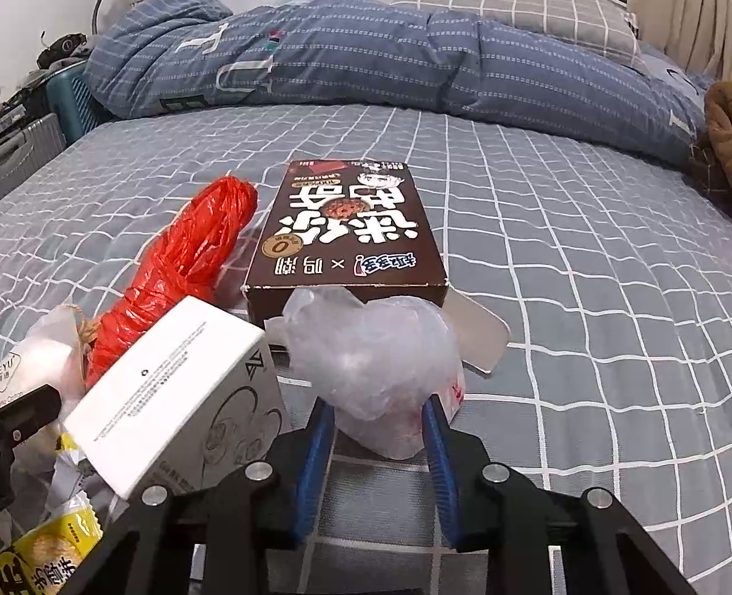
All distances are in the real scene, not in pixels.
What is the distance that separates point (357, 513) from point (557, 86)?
2.324 ft

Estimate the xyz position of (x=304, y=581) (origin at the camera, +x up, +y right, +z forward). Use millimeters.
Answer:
(-105, -25, 98)

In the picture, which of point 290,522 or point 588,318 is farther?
point 588,318

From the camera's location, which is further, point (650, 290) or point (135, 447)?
point (650, 290)

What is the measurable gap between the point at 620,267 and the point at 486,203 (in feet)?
0.462

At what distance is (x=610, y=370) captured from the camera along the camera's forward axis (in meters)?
0.171

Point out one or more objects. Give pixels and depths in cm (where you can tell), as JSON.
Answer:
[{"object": "brown box", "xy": [350, 235], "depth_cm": 17.5}, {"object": "clear crumpled bag", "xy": [373, 365]}, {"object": "white carton", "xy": [174, 394], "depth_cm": 8.7}]

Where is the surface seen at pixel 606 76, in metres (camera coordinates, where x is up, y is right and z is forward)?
(0.449, 0.463, 0.464)

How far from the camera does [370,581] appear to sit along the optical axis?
9.8 cm

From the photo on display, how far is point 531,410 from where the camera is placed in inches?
6.08

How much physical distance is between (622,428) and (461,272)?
14.4 centimetres

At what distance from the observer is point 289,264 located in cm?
15.8

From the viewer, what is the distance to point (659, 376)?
16.4cm

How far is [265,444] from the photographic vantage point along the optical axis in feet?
0.412

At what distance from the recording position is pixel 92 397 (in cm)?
8.3

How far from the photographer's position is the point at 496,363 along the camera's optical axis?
176mm

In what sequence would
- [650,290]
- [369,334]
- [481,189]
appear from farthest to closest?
1. [481,189]
2. [650,290]
3. [369,334]

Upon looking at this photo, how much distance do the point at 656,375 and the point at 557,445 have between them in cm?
10.3
